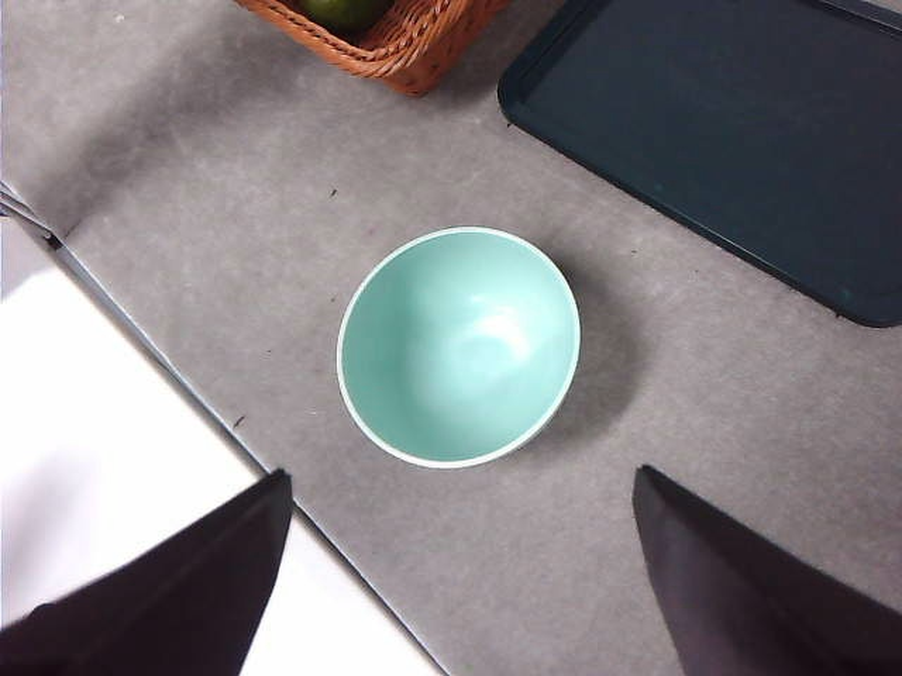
Horizontal move in the image needed to bring the teal bowl at <457, 345> to the dark tray at <733, 126>: right.
In this shot, the vertical image direction of the teal bowl at <457, 345> with respect to the dark tray at <733, 126> is down.
